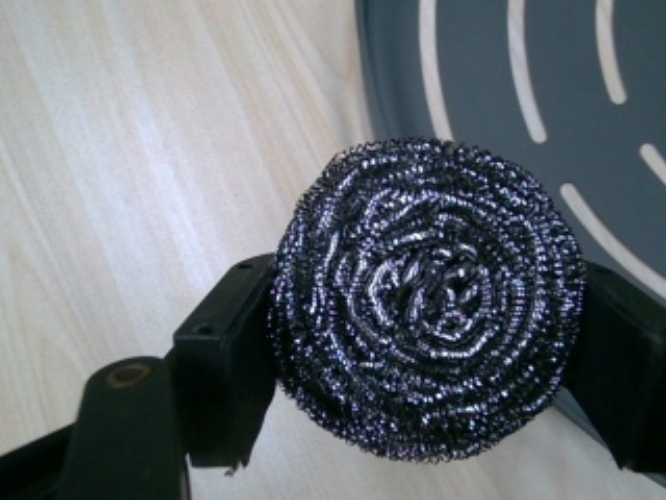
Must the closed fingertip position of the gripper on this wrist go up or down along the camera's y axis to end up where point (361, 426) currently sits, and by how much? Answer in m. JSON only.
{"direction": "down", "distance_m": 0.018}

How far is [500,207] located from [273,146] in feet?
0.50

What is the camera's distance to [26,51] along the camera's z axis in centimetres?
21.7

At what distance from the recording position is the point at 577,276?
0.218ft

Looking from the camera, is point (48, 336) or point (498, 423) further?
point (48, 336)

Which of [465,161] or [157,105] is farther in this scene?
[157,105]

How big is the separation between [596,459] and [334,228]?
0.18 metres

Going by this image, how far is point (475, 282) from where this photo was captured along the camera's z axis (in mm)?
64

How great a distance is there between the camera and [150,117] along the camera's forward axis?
0.21 m

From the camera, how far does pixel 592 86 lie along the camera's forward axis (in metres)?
0.19

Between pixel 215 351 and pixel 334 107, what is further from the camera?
pixel 334 107

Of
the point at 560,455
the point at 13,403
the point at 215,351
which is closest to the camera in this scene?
the point at 215,351

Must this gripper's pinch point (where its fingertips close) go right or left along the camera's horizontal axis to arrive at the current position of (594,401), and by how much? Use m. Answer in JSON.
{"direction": "right", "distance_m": 0.025}

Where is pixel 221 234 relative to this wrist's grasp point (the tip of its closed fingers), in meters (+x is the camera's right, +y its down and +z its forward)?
(-0.067, -0.015, 0.093)

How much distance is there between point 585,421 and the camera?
0.586 feet

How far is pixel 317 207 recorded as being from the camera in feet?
0.24

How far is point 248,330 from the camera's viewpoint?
0.07 m

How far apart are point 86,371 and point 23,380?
0.03m

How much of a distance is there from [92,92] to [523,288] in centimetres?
21.6

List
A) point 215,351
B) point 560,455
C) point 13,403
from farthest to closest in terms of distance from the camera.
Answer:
point 13,403
point 560,455
point 215,351

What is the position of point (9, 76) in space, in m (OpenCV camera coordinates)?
(-0.146, -0.079, 0.217)

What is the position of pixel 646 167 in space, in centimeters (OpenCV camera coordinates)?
(13.8, -3.6, 18.7)

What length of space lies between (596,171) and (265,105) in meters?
0.15

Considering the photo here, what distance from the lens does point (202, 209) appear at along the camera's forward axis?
20.5 cm

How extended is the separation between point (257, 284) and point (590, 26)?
7.92 inches

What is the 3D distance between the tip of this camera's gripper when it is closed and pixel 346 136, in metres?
0.11

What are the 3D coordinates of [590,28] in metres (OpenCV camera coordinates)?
(0.115, -0.100, 0.193)
